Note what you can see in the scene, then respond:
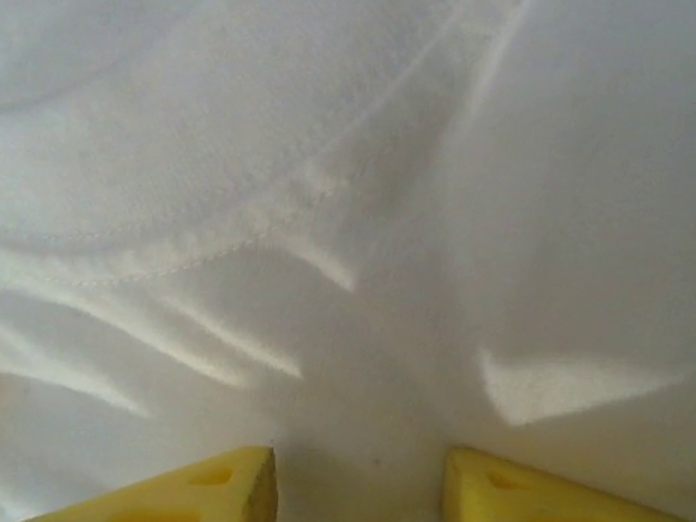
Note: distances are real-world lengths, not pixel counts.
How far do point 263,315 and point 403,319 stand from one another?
0.026 m

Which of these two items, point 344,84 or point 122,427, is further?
point 122,427

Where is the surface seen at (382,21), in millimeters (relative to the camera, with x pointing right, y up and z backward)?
(5, 35, -86)

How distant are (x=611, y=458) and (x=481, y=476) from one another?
0.066 feet

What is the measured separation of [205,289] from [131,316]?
0.074 ft

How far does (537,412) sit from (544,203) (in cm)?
3.2

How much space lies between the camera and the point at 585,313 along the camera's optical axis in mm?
80

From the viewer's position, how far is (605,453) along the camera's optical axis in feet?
0.274

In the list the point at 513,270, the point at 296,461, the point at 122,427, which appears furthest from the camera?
the point at 122,427

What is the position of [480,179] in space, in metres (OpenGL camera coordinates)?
(0.018, 0.011, -0.080)

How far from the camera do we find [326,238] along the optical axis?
3.67 inches

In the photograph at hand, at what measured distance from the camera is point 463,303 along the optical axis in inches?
3.39

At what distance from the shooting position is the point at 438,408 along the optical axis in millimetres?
94

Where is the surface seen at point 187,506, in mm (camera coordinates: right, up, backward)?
(-20, -30, -72)

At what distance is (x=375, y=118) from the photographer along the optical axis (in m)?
0.086

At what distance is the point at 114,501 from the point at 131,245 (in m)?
0.054

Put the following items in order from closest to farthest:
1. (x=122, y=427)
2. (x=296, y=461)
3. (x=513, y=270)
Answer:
(x=513, y=270) < (x=296, y=461) < (x=122, y=427)

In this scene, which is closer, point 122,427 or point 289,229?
point 289,229

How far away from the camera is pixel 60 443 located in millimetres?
133

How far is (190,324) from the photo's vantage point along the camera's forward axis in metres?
0.111

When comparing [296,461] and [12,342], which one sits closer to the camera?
[296,461]

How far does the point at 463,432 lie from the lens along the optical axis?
94mm
